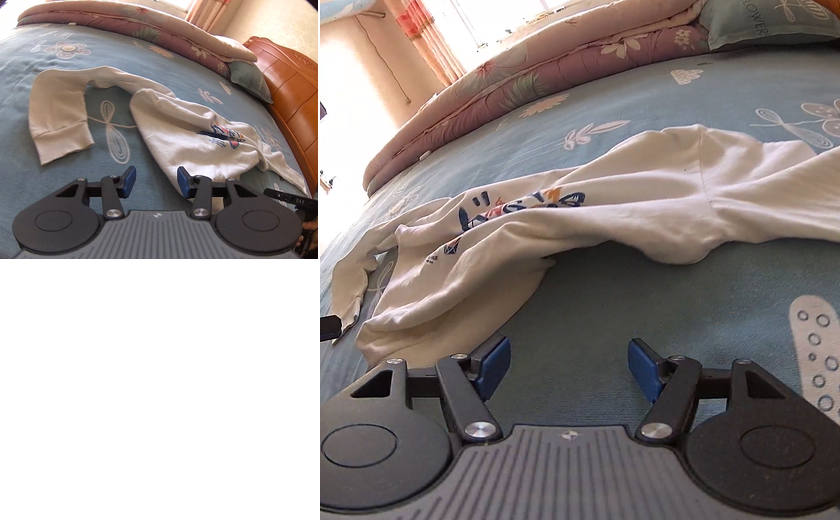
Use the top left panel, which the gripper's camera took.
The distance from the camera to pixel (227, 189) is 8 centimetres.
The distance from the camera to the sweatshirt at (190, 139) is 27 centimetres.
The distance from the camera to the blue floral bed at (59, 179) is 16 centimetres.
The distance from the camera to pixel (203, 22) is 181 centimetres.
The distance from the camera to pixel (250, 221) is 5 centimetres.
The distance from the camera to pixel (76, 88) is 25 centimetres.
